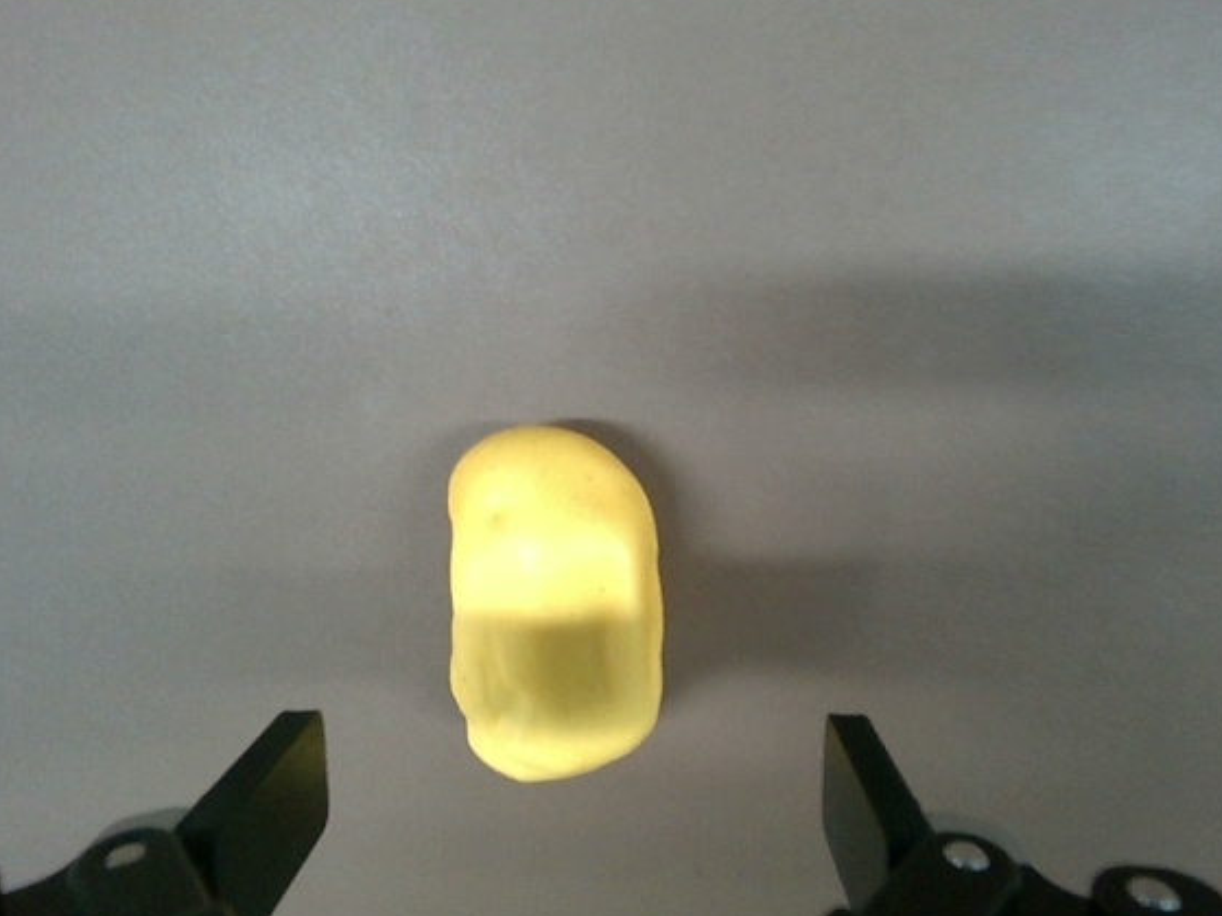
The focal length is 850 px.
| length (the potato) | 87 millimetres. |
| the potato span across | 52 millimetres. |
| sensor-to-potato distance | 200 millimetres. |
